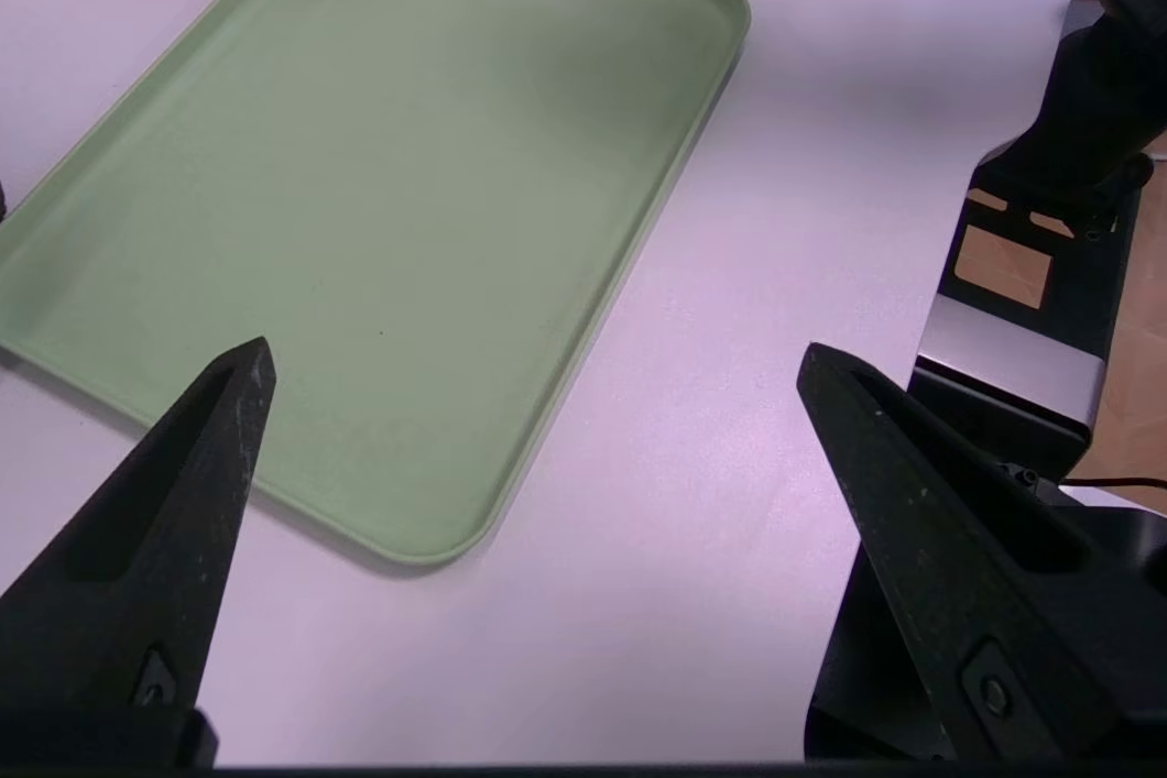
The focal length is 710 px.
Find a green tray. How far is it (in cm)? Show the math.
Pixel: (366, 185)
Edges: (157, 63), (610, 297)
Apparent size = √((610 − 157)² + (297 − 63)²) = 510 px
Physical size ≈ 27.3 cm
Depth = focal length × physical size ÷ apparent size = 710 × 27.3 ÷ 510 = 38.0 cm
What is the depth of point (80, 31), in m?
0.406
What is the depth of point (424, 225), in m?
0.358
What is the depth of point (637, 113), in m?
0.389
